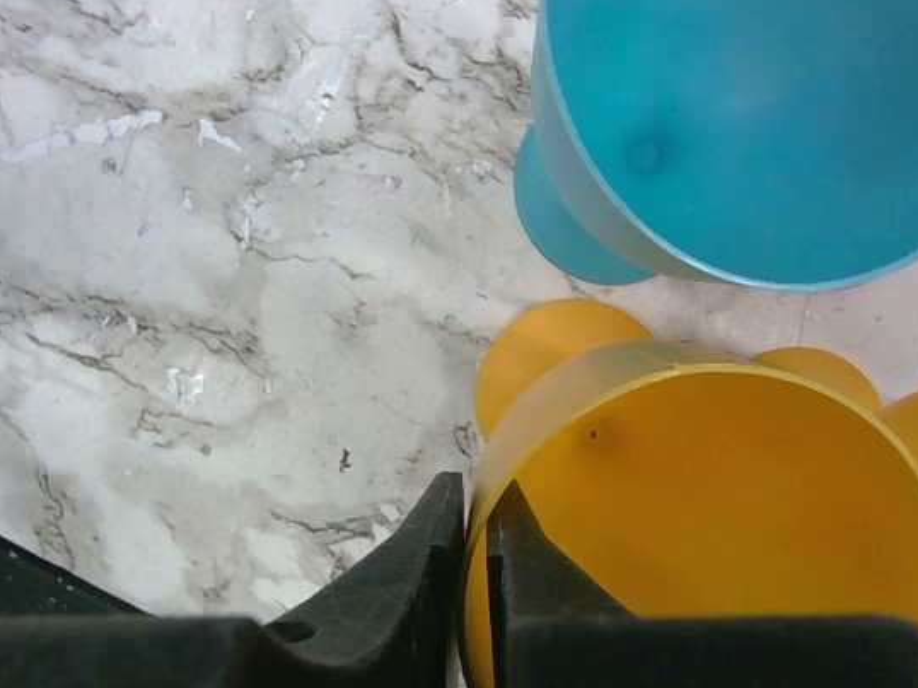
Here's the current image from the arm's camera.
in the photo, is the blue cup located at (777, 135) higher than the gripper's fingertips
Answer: Yes.
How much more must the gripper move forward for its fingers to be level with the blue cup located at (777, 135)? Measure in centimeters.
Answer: 8.9 cm.
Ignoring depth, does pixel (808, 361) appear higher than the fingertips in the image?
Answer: Yes.
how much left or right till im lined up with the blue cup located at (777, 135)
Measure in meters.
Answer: Right: 0.074 m.
